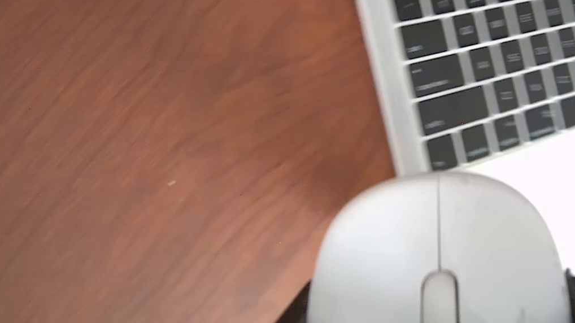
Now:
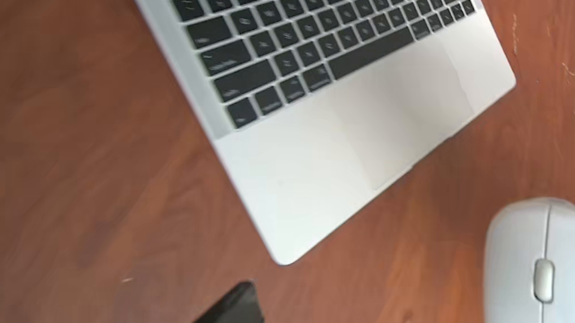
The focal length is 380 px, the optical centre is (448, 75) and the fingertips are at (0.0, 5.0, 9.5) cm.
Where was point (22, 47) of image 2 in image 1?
[236, 28]
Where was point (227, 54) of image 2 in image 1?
[439, 71]
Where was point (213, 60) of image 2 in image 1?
[422, 77]
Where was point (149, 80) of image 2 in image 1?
[350, 90]
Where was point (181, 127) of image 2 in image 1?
[370, 156]
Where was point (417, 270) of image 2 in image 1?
out of view
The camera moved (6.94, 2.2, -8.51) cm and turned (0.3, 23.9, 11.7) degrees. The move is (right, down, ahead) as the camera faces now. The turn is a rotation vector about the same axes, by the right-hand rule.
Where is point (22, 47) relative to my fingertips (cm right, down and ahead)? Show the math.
Same point in image 1: (236, 28)
Lens distortion: small
Corrected for the turn = (236, 28) rotated by (-0.3, -23.9, -11.7) degrees = (-65, 94)
Parallax in x = -65 - 22 = -87 px
Pixels from centre = -65 - 448 = -513 px
Depth = (focal length · move right - pixels from centre · move ahead) / parallax = (380 · 6.94 - (-513) · (-8.51)) / (-87) = (2637.2 - 4365.63) / (-87) = -1728.43 / (-87) = 19.9 cm
Right of the camera = (x - centre x) · depth / focal length = (22 - 448) · 19.9 / 380 = -22.3 cm
Down from the camera = (y - centre y) · depth / focal length = (47 - 75) · 19.9 / 380 = -1.5 cm
Offset = (right, down, depth) - fingertips = (-22.3, -1.5, 19.9) - (0.0, 5.0, 9.5) = (-22.3, -6.5, 10.4) cm
If I closed now, would that point be between the fingertips? no
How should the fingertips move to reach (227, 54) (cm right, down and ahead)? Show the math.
Same point in image 1: (439, 71)
Lens distortion: small
Corrected for the turn = (439, 71) rotated by (-0.3, -23.9, -11.7) degrees = (269, 92)
Parallax in x = 269 - 227 = 42 px
Pixels from centre = 269 - 448 = -179 px
Depth = (focal length · move right - pixels from centre · move ahead) / parallax = (380 · 6.94 - (-179) · (-8.51)) / 42 = (2637.2 - 1523.29) / 42 = 1113.91 / 42 = 26.5 cm
Right of the camera = (x - centre x) · depth / focal length = (227 - 448) · 26.5 / 380 = -15.4 cm
Down from the camera = (y - centre y) · depth / focal length = (54 - 75) · 26.5 / 380 = -1.5 cm
Offset = (right, down, depth) - fingertips = (-15.4, -1.5, 26.5) - (0.0, 5.0, 9.5) = (-15.4, -6.5, 17.0) cm
If I closed now, would that point be between the fingertips? no
